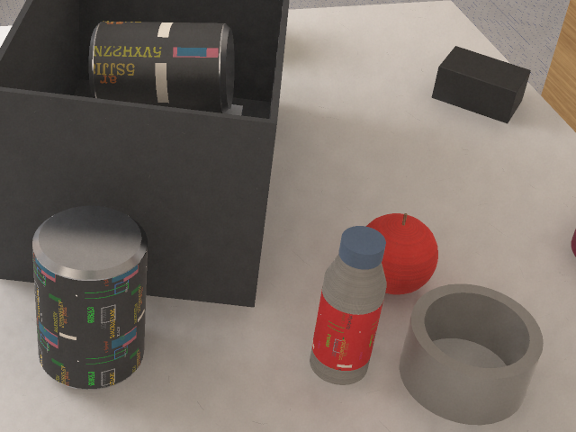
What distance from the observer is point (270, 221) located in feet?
2.886

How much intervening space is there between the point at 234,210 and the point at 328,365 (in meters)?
0.130

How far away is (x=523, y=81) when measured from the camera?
1.042m

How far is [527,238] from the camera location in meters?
0.901

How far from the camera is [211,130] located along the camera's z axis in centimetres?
69.6

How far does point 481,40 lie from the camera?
3.886 feet

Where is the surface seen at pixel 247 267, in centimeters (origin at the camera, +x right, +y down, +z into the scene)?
(-3.1, 3.9, 77.0)

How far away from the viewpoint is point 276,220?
881 mm

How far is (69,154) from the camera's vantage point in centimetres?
71.3

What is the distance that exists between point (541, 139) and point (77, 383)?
550 millimetres

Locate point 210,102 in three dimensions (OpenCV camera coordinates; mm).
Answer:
(-63, -92, 827)

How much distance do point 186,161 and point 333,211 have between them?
22.1 centimetres

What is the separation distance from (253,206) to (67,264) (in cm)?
14.8

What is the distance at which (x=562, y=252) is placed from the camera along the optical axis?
0.891 metres

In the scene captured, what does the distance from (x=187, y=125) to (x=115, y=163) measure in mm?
62

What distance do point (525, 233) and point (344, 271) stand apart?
0.279m

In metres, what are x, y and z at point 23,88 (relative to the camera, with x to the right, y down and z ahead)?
(-0.203, -0.098, 0.790)

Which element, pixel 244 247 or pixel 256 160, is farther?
pixel 244 247

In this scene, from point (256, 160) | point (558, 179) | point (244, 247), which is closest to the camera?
point (256, 160)

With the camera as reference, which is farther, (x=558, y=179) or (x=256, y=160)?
(x=558, y=179)

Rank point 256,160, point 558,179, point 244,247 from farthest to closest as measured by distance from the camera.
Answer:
point 558,179
point 244,247
point 256,160

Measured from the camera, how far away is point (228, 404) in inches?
28.15
